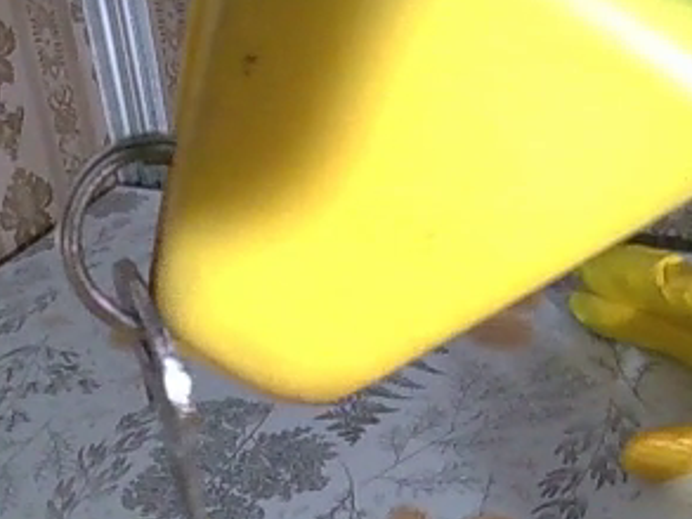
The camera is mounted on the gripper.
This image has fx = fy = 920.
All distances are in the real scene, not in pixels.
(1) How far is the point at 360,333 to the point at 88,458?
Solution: 473 mm
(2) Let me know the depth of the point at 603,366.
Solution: 551 mm
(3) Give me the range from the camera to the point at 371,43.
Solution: 51 mm
